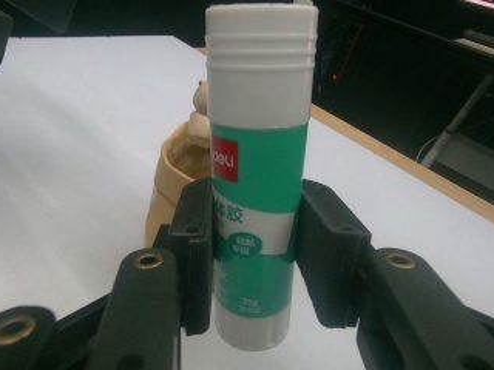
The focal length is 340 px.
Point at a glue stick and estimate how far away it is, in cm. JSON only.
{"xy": [261, 34], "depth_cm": 6.9}
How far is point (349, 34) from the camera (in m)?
1.863
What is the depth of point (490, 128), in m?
1.579
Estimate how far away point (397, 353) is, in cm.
5.8
